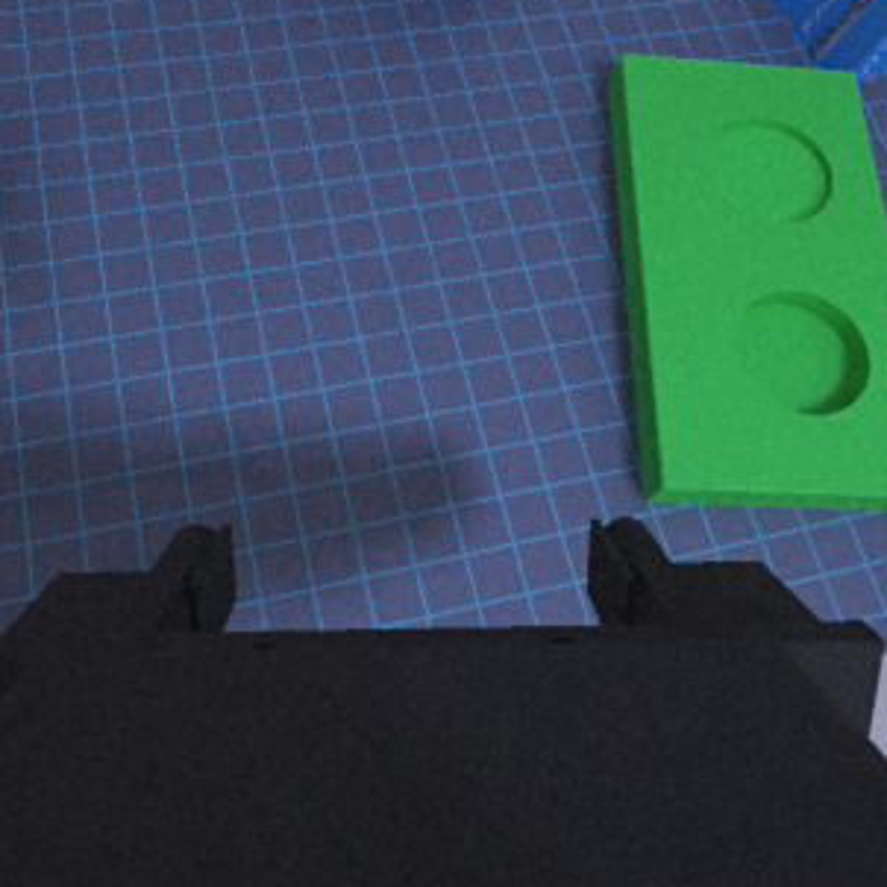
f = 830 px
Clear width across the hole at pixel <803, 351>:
3.7 cm
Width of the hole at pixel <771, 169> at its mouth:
3.7 cm
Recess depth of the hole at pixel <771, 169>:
0.4 cm
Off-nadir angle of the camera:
21 deg
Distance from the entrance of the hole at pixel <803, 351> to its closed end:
0.8 cm
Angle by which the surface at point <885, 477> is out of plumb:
89 deg
